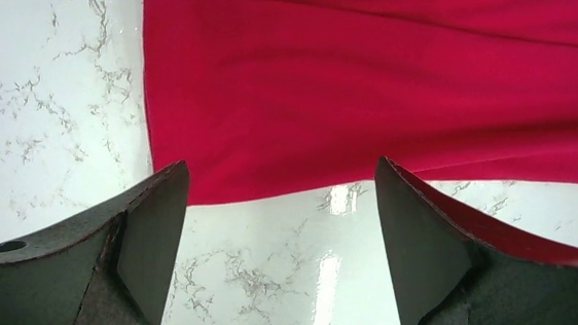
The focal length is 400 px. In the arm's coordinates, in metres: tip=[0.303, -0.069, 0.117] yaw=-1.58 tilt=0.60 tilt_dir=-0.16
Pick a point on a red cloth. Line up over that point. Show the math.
Red cloth: at (341, 21)
Spot straight below the gripper: (265, 103)
Gap right in the picture: about 0.046 m
Gap up in the picture: about 0.049 m
Picture right, in the arm's axes = (cos(yaw), sin(yaw)) = (cos(-1.58), sin(-1.58)) = (-0.009, -1.000)
Picture up, in the arm's axes = (-sin(yaw), cos(yaw)) = (1.000, -0.009)
Move = gap right * picture right + gap up * picture up = 0.046 * (-0.009, -1.000) + 0.049 * (1.000, -0.009) = (0.049, -0.046) m
Goal = tip + move = (0.303, -0.069) + (0.049, -0.046) = (0.352, -0.115) m
Length of the move = sqrt(0.049^2 + (-0.046)^2) = 0.067 m
Lined up to begin with (within 0.02 m)? 0.067 >= 0.02, so no
